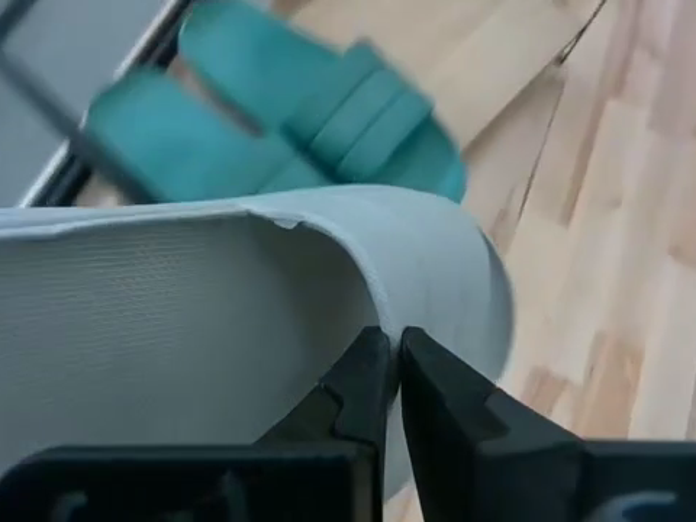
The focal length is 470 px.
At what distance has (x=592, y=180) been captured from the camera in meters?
0.432

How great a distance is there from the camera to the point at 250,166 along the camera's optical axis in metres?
0.297

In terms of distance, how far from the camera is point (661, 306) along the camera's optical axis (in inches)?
15.64

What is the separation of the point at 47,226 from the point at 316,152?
0.667 feet

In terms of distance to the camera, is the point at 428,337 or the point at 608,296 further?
the point at 608,296

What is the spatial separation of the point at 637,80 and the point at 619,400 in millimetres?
319

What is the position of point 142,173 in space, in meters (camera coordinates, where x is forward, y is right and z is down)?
(0.327, -0.143, -0.061)

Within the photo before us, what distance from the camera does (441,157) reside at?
0.350 m

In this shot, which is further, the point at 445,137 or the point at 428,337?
the point at 445,137

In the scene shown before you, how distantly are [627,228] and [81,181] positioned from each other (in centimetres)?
46.3

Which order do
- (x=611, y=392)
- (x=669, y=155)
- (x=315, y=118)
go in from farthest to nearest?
(x=669, y=155) > (x=611, y=392) > (x=315, y=118)

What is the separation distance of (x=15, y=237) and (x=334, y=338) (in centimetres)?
9.7

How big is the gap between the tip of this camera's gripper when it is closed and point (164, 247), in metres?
0.075

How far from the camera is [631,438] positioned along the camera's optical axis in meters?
0.362

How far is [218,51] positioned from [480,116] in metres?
0.217

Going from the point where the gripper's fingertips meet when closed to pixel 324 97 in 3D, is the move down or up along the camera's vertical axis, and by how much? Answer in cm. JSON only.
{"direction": "up", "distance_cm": 12.9}

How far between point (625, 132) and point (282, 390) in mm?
442

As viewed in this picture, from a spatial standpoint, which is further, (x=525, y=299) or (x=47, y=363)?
(x=525, y=299)

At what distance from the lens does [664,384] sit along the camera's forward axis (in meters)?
0.377

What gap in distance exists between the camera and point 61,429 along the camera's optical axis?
0.509ft

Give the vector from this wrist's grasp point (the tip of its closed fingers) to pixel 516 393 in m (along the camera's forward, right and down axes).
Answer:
(0.260, 0.123, 0.085)

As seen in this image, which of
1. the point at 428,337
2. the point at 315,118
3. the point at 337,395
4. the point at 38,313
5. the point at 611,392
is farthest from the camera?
the point at 611,392

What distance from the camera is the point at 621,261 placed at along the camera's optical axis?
408mm

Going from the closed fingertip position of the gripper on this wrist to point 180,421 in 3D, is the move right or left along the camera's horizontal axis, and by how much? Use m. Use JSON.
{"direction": "left", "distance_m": 0.067}

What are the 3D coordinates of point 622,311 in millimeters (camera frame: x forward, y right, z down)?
(394, 232, 42)

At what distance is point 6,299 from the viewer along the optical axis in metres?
0.136

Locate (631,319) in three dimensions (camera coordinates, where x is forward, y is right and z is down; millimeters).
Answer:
(392, 239, 50)
